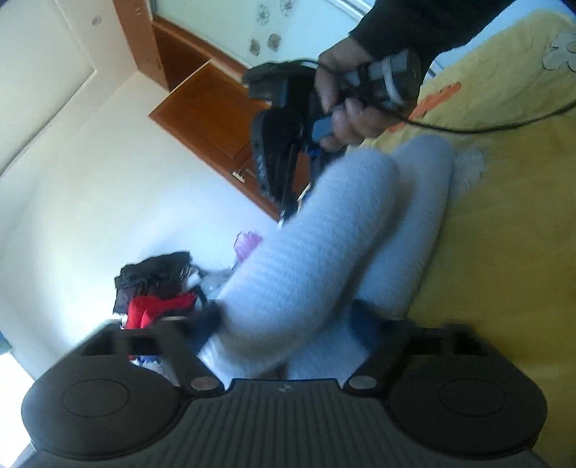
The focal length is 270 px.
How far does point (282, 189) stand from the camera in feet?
0.845

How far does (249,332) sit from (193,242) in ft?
7.663

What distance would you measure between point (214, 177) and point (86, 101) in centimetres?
166.2

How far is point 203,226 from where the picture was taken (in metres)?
2.335

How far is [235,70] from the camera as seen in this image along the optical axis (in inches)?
53.57

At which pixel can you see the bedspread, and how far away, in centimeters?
[504,215], 10.4 centimeters

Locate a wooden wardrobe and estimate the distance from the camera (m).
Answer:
(205, 104), 2.348 m

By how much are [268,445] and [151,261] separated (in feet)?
7.432

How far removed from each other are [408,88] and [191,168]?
2.407m

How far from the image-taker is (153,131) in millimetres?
2233

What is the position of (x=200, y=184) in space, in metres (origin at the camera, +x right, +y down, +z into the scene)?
(-0.766, -0.506, 2.337)

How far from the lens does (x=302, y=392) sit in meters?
0.058

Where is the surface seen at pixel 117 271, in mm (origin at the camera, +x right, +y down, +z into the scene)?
(-1534, 291, 2120)

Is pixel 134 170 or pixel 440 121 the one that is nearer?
pixel 440 121

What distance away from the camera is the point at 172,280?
1885mm

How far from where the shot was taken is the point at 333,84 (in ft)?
0.706

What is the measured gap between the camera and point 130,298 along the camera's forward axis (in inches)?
65.34

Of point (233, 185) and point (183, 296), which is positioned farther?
point (233, 185)

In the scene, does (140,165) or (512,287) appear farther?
(140,165)
